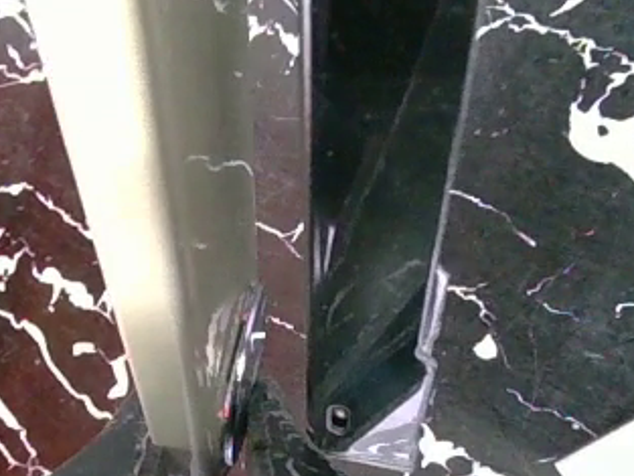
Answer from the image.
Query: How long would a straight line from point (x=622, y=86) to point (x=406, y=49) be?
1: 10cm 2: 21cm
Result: 1
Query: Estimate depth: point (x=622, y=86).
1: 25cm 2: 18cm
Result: 2
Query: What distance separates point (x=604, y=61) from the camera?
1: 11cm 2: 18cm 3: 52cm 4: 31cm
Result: 2
